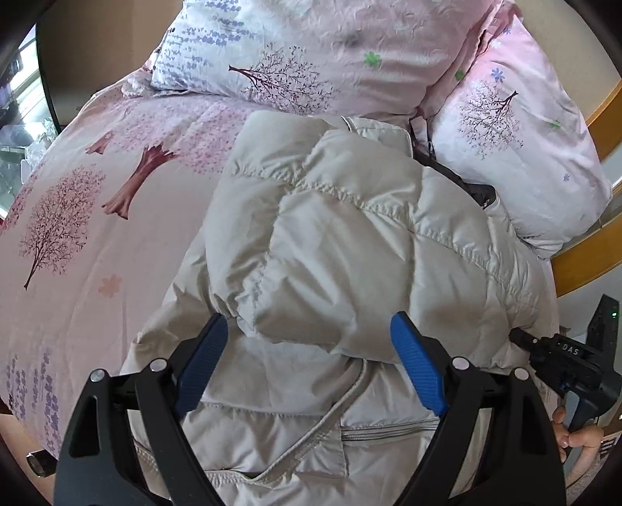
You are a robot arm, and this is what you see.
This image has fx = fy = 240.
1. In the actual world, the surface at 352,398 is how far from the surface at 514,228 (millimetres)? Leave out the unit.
413
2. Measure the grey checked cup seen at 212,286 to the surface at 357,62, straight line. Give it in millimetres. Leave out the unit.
Not in this picture
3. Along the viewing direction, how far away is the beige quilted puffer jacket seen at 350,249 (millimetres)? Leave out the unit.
148
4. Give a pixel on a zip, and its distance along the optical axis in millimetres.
390,431, 133 mm
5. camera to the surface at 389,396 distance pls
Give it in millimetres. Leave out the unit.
144
